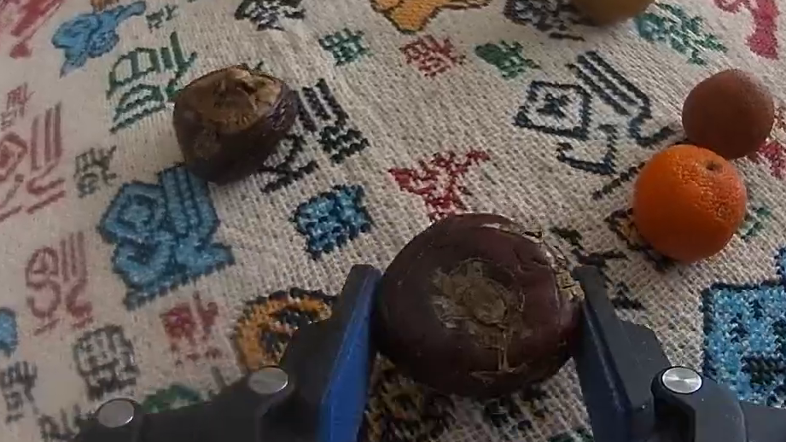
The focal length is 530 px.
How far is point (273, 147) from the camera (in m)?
0.16
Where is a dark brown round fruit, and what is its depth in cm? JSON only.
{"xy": [479, 310], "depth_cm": 9.9}
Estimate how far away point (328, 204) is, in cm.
15.3
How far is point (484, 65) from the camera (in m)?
0.19
